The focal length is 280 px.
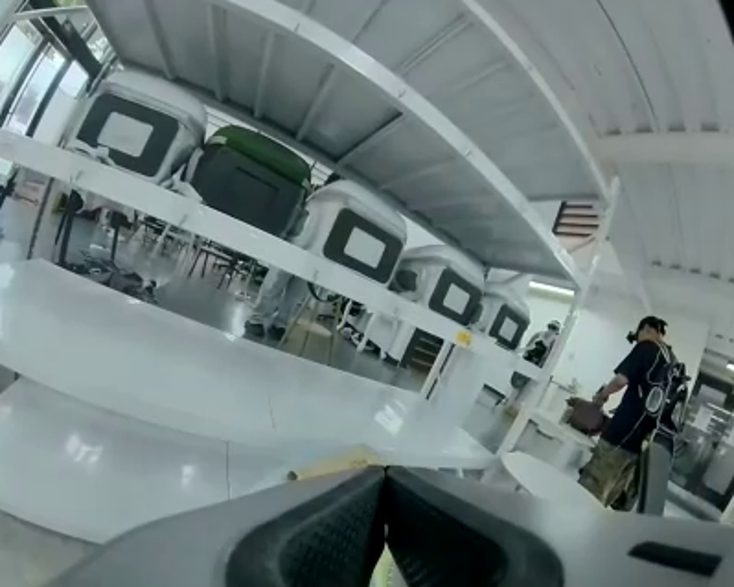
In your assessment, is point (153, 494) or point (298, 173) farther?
point (298, 173)

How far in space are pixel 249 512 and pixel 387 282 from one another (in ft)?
2.614

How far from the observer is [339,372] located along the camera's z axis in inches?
48.64

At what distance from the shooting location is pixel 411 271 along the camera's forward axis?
0.904 meters

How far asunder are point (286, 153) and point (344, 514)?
2.550 feet

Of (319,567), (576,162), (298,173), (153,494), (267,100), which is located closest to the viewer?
(319,567)

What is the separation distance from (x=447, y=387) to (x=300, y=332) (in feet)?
5.702

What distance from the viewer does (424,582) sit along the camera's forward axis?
0.064m

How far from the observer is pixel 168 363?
610mm

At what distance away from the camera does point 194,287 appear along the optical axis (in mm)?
3255

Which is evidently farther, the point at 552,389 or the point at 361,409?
the point at 552,389

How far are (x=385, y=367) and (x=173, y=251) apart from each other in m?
3.570

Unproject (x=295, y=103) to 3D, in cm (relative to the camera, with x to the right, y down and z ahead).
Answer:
(-22.2, -58.7, 77.1)

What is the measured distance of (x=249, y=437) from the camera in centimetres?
52.5

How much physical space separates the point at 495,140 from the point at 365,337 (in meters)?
3.051

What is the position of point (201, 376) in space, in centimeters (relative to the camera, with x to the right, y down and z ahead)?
(-43.0, 20.4, 63.6)

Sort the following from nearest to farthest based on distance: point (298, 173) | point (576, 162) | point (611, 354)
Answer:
point (298, 173) → point (576, 162) → point (611, 354)

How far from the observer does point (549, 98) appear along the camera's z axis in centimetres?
72.5

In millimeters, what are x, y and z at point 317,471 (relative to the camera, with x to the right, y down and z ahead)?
(-87, 298, 404)

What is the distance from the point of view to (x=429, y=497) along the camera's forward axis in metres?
0.072

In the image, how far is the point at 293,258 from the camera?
511 millimetres

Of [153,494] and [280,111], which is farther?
[280,111]

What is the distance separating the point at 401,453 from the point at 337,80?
1002mm
